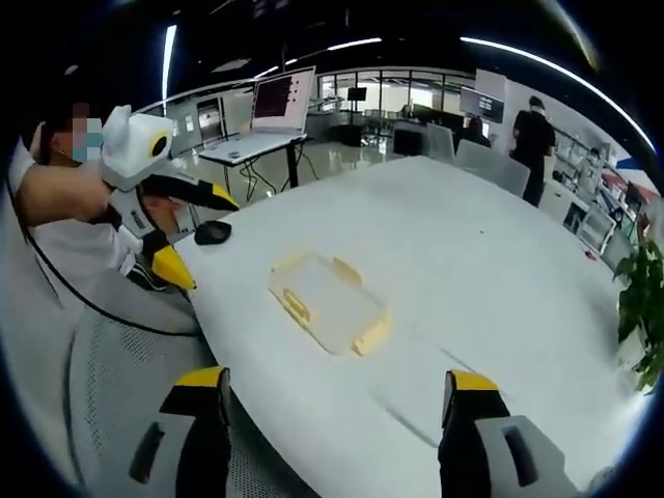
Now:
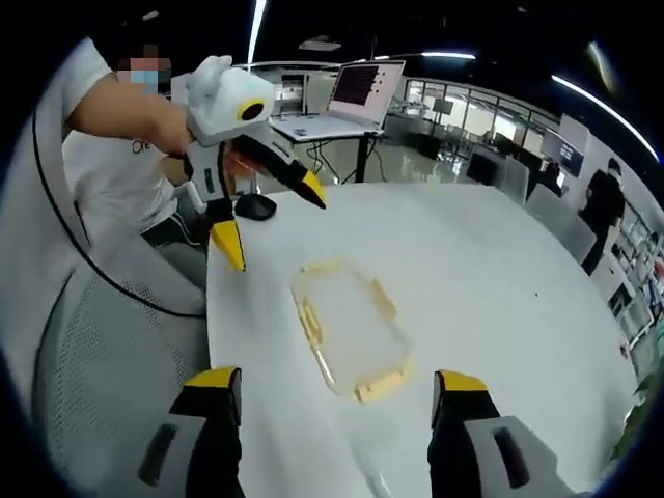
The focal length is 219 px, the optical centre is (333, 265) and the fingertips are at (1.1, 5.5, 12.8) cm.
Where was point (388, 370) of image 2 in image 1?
[373, 323]
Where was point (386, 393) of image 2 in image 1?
[378, 340]
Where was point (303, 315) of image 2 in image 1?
[287, 304]
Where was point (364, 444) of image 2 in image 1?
[377, 387]
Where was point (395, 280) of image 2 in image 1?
[353, 255]
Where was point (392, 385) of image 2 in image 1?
[380, 332]
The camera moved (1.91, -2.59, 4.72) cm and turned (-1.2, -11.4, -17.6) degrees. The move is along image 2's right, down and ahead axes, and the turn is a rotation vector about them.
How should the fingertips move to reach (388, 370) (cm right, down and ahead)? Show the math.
Match in image 1: (373, 323)
Lens distortion: too large to triangulate
Depth by eye: about 22.2 cm
Right of the camera: about 6.2 cm
Down from the camera: about 11.9 cm
Offset = (right, down, depth) - fingertips = (6.2, 11.9, 22.2) - (1.1, 5.5, 12.8) = (5.1, 6.4, 9.4) cm
Would the fingertips close on that exact spot? no
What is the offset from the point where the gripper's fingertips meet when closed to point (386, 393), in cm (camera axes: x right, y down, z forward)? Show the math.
Match in image 1: (378, 340)
Lens distortion: too large to triangulate
Depth by eye: about 20.3 cm
Right of the camera: about 5.7 cm
Down from the camera: about 13.9 cm
Offset = (right, down, depth) - fingertips = (5.7, 13.9, 20.3) - (1.1, 5.5, 12.8) = (4.6, 8.4, 7.5) cm
Would the fingertips close on that exact spot? no
